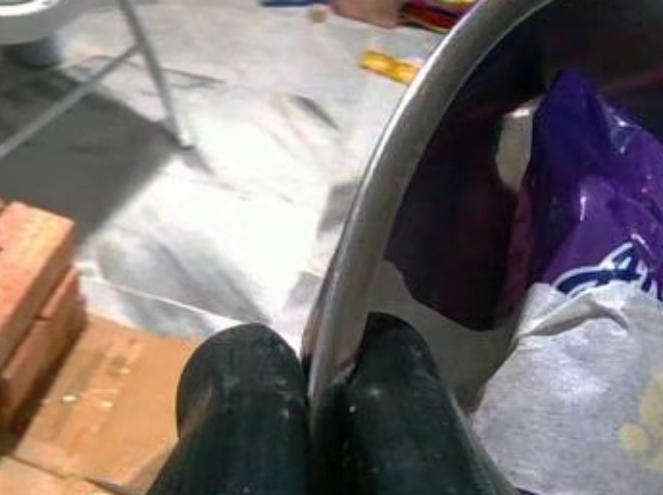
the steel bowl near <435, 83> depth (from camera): 0.095 m
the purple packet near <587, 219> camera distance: 0.128 m
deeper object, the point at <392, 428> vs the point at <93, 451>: the point at <93, 451>
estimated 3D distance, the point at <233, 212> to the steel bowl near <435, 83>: 1.134 m
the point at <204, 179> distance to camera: 1.256 m
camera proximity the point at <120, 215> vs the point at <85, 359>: the point at <85, 359>
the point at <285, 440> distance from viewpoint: 0.065 m
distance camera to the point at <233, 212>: 1.217 m
